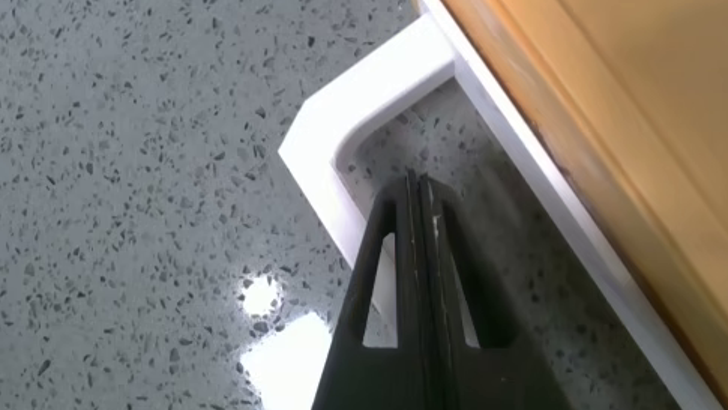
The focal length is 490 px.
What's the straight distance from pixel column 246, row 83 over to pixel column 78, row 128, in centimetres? 7.2 cm
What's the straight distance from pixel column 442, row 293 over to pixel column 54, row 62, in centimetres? 19.0 cm
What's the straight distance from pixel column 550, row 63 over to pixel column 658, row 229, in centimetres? 3.5 cm
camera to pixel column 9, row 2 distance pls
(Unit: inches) 8.0 in
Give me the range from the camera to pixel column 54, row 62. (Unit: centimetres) 19.7 cm
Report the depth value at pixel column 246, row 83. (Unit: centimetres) 18.2 cm
